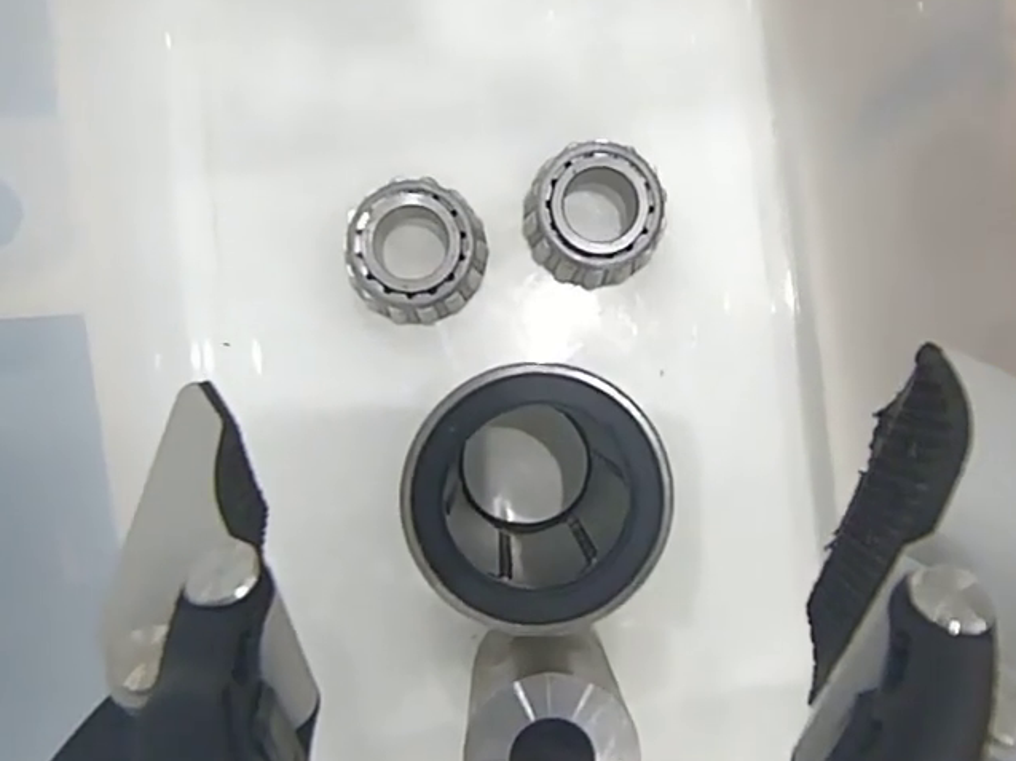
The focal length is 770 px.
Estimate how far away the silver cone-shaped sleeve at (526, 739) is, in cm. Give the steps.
True size: about 3.6 cm
Endpoints: (466, 739), (637, 739)
Size in the image = 637 - 466 = 171 px
Depth = focal length * true size / size in the image = 770 * 3.6 / 171 = 16.2 cm
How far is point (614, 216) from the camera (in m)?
0.208
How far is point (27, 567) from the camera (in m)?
0.133
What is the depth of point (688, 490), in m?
0.213
